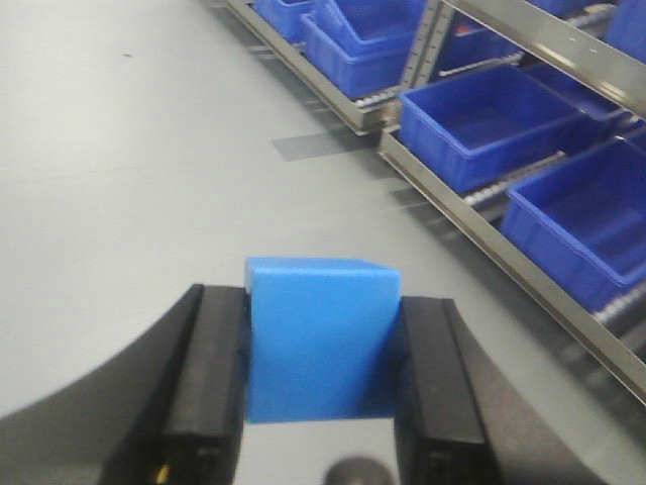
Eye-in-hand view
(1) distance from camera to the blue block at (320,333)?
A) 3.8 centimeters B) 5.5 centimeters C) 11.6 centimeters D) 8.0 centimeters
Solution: C
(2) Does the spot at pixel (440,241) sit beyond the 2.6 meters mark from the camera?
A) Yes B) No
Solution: B
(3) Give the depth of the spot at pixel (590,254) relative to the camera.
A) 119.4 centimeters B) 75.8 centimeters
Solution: A
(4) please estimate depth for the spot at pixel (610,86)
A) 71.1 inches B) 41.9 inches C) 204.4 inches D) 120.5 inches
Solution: B
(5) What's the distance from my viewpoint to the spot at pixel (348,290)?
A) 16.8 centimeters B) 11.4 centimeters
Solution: B
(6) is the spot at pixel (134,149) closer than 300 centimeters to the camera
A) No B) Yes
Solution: B
